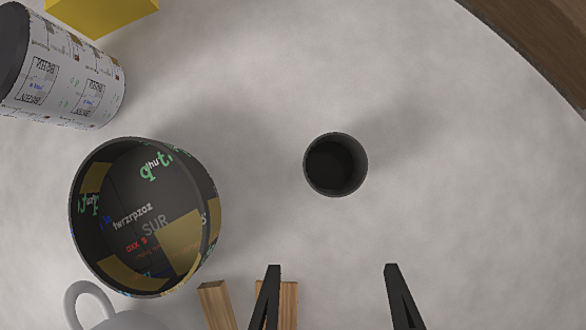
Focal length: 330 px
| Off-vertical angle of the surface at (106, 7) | 0 deg |
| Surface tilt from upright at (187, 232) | 90 deg |
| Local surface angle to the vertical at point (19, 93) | 0 deg |
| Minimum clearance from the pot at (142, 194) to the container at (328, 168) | 0.064 m |
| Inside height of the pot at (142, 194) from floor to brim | 0.036 m |
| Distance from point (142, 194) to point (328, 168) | 0.141 m |
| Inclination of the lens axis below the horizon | 88 deg |
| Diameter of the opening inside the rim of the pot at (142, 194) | 0.105 m |
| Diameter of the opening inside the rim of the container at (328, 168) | 0.035 m |
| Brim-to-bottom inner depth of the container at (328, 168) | 0.042 m |
